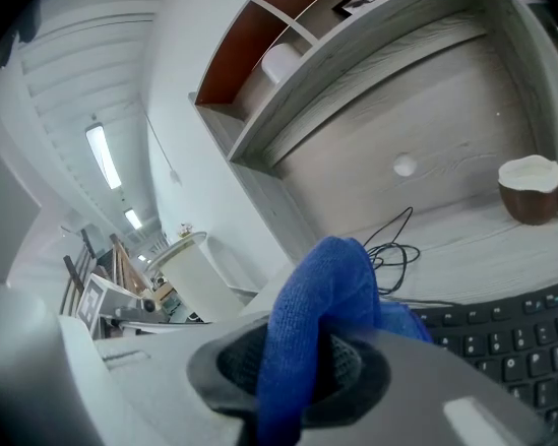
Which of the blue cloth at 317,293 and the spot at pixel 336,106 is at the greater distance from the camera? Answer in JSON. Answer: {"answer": "spot at pixel 336,106"}
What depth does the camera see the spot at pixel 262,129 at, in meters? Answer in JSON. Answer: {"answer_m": 0.318}
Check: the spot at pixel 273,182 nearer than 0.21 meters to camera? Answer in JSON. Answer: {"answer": false}
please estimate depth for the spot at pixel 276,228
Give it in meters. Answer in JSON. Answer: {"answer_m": 0.400}
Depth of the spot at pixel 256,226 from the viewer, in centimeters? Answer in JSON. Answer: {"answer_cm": 78.7}
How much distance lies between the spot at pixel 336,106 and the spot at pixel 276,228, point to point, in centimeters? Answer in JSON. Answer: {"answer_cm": 31.6}
